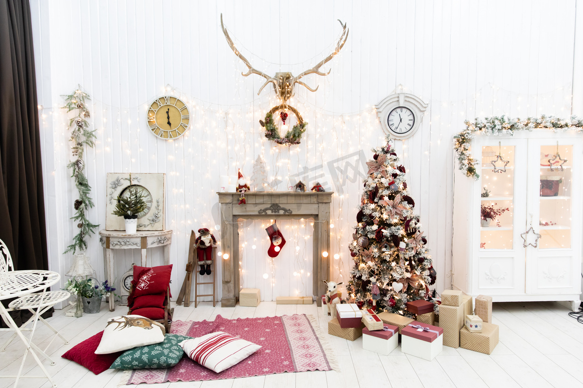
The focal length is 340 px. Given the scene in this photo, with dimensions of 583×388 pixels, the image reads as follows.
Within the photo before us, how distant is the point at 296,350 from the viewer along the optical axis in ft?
8.68

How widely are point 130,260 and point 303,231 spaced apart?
194 centimetres

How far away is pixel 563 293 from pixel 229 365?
330 cm

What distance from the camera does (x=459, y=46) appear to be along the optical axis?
3.70m

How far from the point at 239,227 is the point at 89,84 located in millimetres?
2227

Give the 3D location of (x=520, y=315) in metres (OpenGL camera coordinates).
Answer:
(2.24, -1.19, -3.35)

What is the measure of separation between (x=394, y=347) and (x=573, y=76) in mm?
3502

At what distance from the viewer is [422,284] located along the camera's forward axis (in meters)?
3.01

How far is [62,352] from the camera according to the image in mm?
2641

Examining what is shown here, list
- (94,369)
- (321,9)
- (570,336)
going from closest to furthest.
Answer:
(94,369), (570,336), (321,9)

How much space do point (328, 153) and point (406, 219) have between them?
1.17m

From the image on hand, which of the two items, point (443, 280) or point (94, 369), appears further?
point (443, 280)

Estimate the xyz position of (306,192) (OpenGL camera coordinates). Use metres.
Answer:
(0.15, 0.01, -3.51)

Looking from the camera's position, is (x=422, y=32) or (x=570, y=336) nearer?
(x=570, y=336)

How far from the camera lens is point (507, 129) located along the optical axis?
126 inches

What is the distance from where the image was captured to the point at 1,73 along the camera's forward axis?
118 inches

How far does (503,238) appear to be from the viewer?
11.1 feet

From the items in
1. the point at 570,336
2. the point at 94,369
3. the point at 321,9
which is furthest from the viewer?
the point at 321,9

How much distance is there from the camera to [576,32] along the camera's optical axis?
3.66m

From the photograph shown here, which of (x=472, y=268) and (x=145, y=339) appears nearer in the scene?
(x=145, y=339)

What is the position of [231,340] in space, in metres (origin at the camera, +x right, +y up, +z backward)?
(-0.46, -1.12, -2.62)

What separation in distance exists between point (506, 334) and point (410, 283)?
2.95ft

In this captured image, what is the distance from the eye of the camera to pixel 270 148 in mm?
3750
